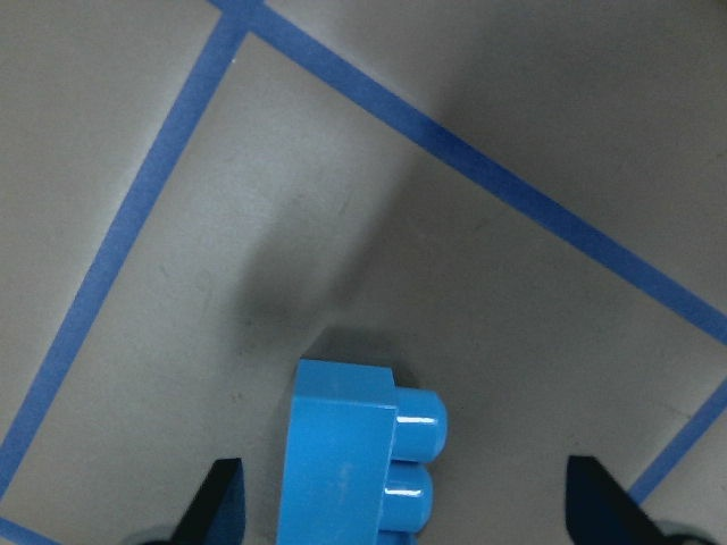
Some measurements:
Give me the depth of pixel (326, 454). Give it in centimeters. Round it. It's about 18cm away.
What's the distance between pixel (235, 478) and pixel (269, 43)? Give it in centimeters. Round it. About 13cm, straight-line.
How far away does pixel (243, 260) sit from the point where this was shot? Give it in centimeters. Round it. Its depth is about 19cm.
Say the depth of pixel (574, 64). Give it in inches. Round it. The camera is 7in from pixel (574, 64).
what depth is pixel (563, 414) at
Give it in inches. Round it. I'd say 8in.
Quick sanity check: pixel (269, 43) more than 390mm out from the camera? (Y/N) N
